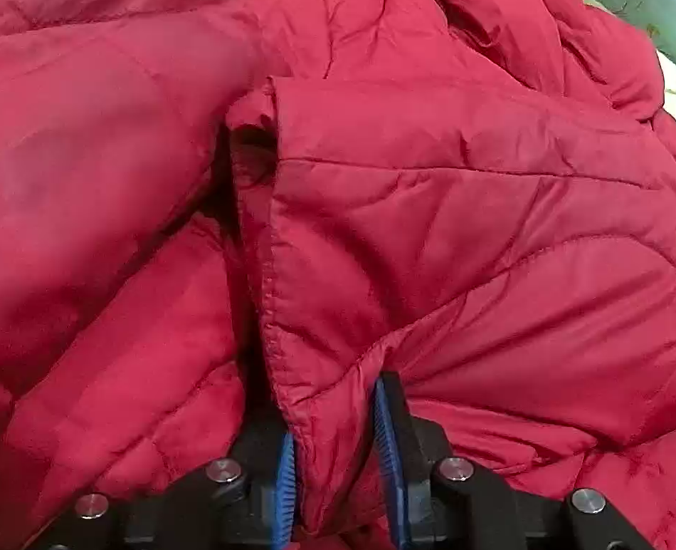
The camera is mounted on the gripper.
What's the camera depth reading for the spot at pixel (672, 316)? Give it in centimeters. Tell me briefly.
Approximately 12.6 centimetres.

Tell me how far into the scene the spot at pixel (446, 369) sits, measured from the camera. Give it in centimeters. Tell me briefly.
The camera is 11.4 centimetres from the spot at pixel (446, 369).

Camera distance of the spot at pixel (650, 67)? Give it in centimeters. Tell me briefly.
It's roughly 26.0 centimetres from the lens.

How far does the camera sit from the spot at pixel (354, 411)? Give it in centimeters. Tell me briefly.
The depth is 10.0 centimetres.

Which is nearer to us in this shot, the spot at pixel (640, 215) or the spot at pixel (106, 58)? Tell me briefly.
The spot at pixel (106, 58) is in front.

